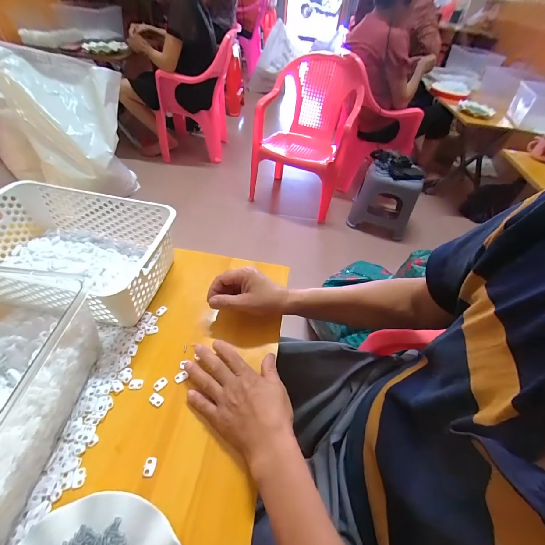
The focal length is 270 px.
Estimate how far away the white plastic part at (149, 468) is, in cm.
33.4
